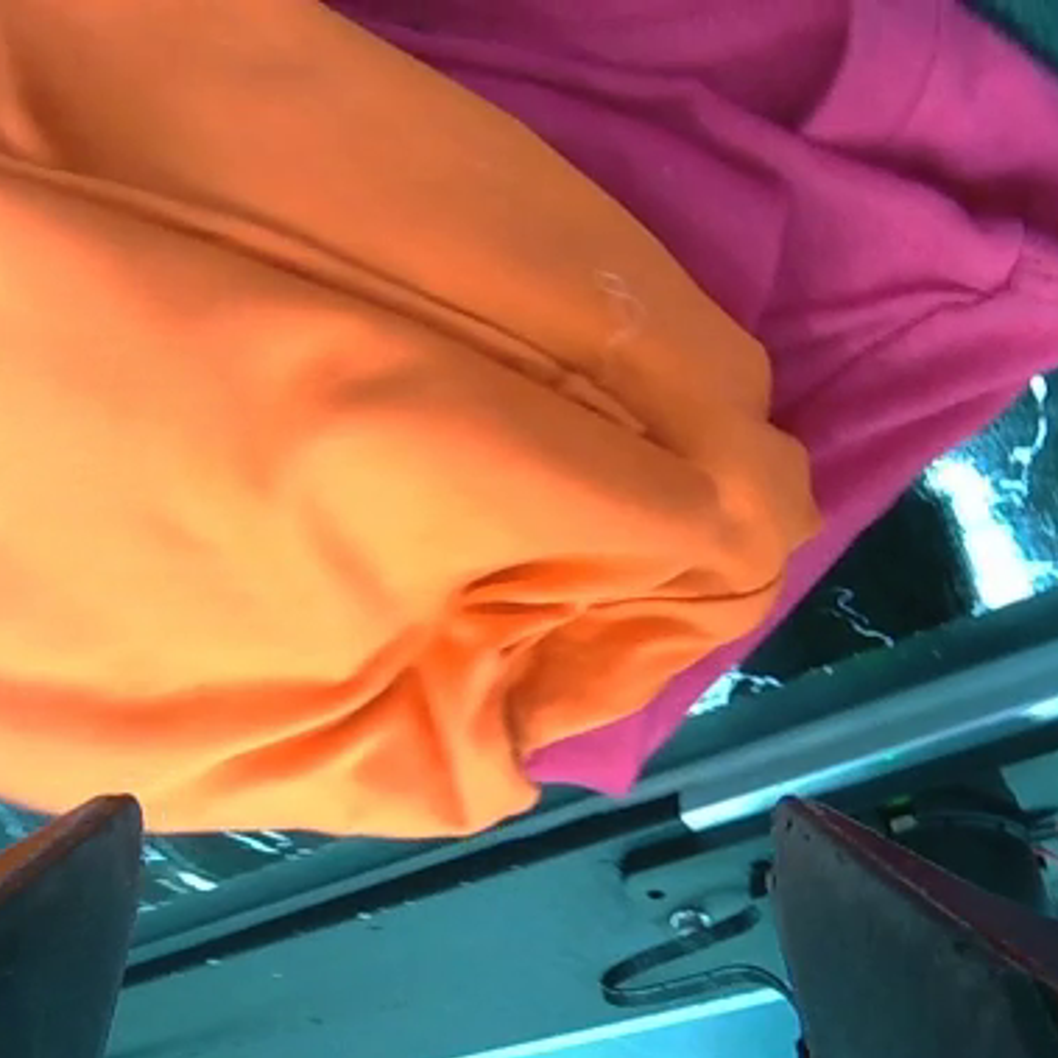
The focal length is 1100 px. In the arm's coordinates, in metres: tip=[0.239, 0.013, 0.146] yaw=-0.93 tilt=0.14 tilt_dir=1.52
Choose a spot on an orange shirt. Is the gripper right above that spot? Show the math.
Orange shirt: pixel (205, 420)
Going straight down, the gripper lands at: (497, 503)
Error right in the picture ~ -0.054 m
Error up in the picture ~ 0.015 m
Picture right, in the arm's axes = (cos(yaw), sin(yaw)) = (cos(-0.93), sin(-0.93)) = (0.598, -0.802)
Picture up, in the arm's axes = (-sin(yaw), cos(yaw)) = (0.802, 0.598)
Move = error right * picture right + error up * picture up = -0.054 * (0.598, -0.802) + 0.015 * (0.802, 0.598) = (-0.020, 0.052) m
New position = tip + move = (0.239, 0.013) + (-0.020, 0.052) = (0.219, 0.065) m
Length of the move = sqrt((-0.020)**2 + 0.052**2) = 0.056 m
Lined up (within 0.02 m)? 0.056 >= 0.02, so no
